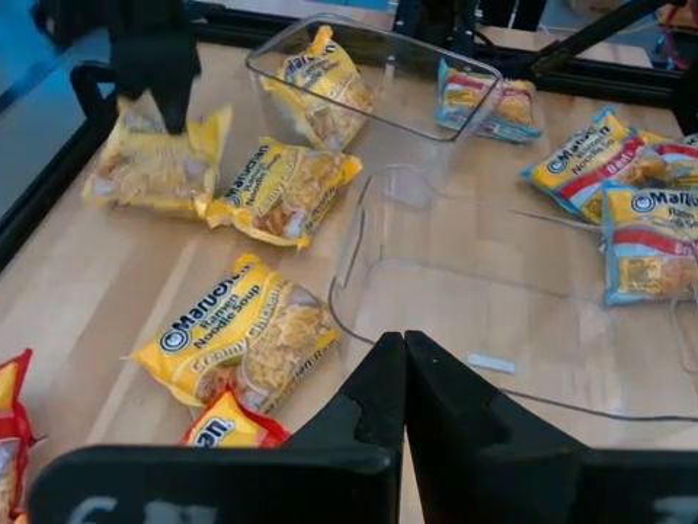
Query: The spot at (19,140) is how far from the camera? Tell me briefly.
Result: The spot at (19,140) has a depth from the camera of 1.925 m.
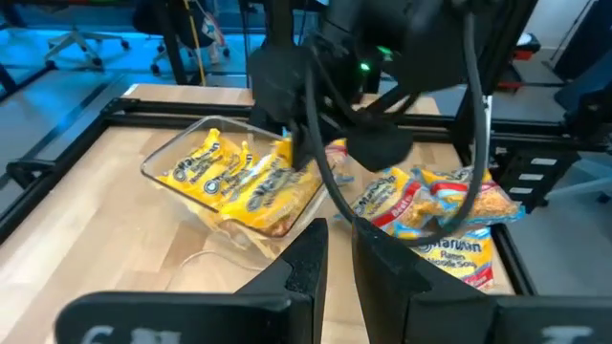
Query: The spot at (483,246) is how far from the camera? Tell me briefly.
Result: The spot at (483,246) has a depth from the camera of 0.391 m.
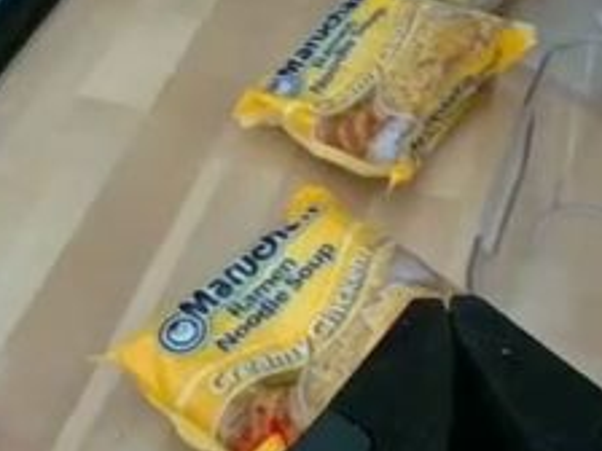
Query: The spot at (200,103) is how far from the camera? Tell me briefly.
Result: The spot at (200,103) has a depth from the camera of 0.514 m.
